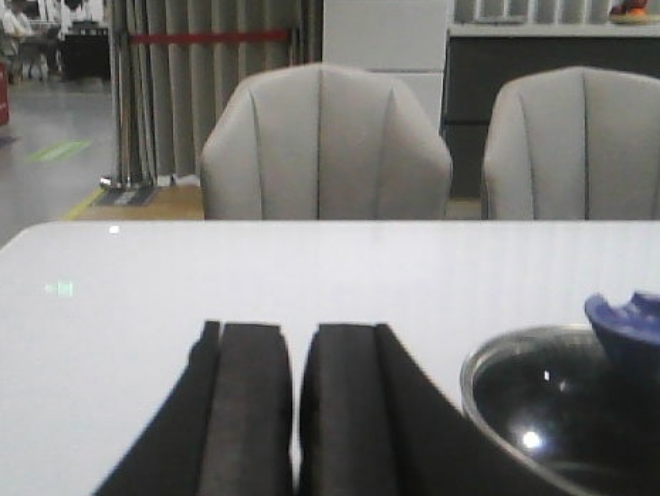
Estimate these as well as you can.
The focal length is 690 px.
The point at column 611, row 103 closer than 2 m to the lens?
yes
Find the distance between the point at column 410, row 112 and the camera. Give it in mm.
~1321 mm
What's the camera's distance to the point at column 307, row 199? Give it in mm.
~1374 mm
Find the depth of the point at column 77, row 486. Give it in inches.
~16.8 in
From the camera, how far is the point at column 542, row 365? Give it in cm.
~39.8 cm
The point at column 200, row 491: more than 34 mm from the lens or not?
yes
